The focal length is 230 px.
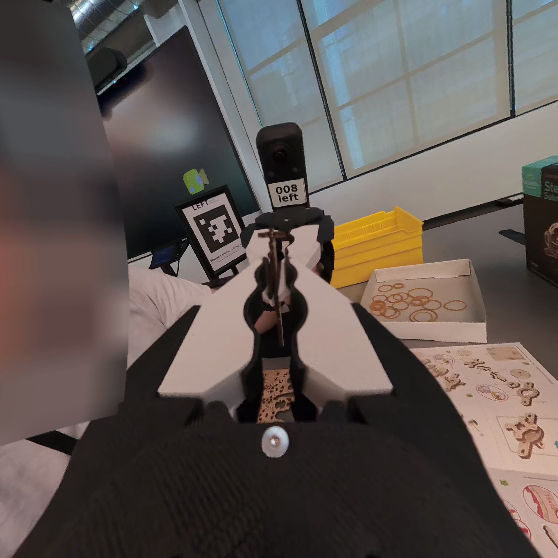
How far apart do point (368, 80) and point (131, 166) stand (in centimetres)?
234.8

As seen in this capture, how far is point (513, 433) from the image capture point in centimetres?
20.7

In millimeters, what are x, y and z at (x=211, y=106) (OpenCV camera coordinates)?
(-381, -970, 1319)

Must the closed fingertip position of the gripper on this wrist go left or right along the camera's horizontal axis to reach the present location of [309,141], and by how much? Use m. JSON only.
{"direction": "right", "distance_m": 0.350}

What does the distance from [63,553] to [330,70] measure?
318.0 cm

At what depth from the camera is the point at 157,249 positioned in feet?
5.966

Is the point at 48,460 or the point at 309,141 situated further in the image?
the point at 309,141

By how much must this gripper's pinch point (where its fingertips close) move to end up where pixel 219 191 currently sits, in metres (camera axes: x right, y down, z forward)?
(-0.238, -0.338, 0.792)

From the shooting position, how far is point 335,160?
265.6 cm

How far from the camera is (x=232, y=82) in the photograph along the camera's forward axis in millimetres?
2494

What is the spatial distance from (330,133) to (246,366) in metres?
3.024

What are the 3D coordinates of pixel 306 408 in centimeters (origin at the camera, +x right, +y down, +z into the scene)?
(3.7, 17.6, 31.8)

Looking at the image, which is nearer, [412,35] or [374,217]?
[374,217]

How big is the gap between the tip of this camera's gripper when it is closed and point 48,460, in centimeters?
36.9

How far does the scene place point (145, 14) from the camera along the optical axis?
2.053 m

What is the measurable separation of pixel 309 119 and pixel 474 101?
5.106 feet

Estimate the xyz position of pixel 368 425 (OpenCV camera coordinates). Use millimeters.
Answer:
(22, 35, 56)

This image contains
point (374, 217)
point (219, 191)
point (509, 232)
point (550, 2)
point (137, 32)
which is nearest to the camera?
point (509, 232)

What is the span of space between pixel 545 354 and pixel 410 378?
338 mm

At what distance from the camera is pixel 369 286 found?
48.5 cm

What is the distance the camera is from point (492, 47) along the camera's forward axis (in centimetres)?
203.9

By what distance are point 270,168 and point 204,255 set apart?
0.746m

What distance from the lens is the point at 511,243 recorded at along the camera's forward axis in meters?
0.476

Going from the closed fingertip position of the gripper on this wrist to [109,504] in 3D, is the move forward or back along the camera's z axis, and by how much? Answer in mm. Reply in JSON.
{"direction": "back", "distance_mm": 111}

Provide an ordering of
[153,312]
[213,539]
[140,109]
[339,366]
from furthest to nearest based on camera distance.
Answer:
1. [140,109]
2. [153,312]
3. [339,366]
4. [213,539]

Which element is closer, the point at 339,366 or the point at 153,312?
the point at 339,366

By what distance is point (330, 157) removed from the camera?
8.709 feet
